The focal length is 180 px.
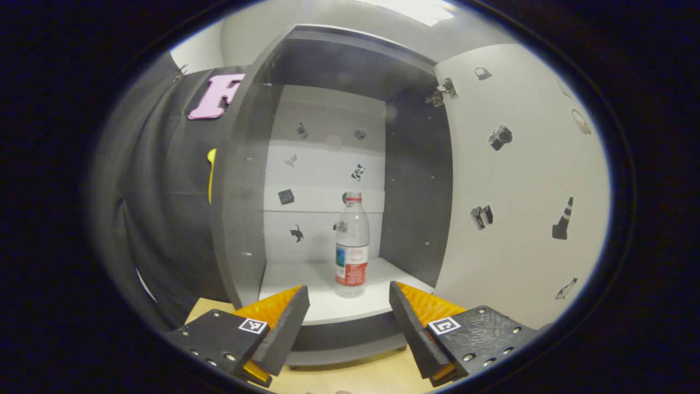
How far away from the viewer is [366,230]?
0.325m

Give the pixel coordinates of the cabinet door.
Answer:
[519, 186]

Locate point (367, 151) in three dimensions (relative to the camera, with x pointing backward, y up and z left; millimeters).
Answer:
(-561, 182, -63)

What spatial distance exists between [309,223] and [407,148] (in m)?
0.379

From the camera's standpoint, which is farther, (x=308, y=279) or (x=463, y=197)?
(x=308, y=279)

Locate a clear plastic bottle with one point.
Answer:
(351, 245)

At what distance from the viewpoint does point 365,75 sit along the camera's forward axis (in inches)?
14.76

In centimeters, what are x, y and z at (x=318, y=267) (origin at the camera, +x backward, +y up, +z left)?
(-46.3, -22.5, 8.9)

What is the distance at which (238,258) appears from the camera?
19.0 centimetres

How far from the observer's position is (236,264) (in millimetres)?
179

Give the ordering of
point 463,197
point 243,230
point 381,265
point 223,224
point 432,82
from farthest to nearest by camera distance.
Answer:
1. point 381,265
2. point 432,82
3. point 463,197
4. point 243,230
5. point 223,224

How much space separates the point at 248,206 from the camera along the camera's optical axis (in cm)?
27.5

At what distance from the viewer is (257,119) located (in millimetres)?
249

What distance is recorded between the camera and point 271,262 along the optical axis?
1.518 ft

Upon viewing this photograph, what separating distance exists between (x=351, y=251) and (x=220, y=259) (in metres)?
0.223

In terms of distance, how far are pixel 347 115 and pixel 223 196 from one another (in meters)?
0.518

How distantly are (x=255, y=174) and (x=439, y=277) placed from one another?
46.4 cm

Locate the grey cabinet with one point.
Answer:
[240, 218]

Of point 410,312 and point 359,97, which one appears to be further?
point 359,97

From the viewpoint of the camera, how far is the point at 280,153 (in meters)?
0.468
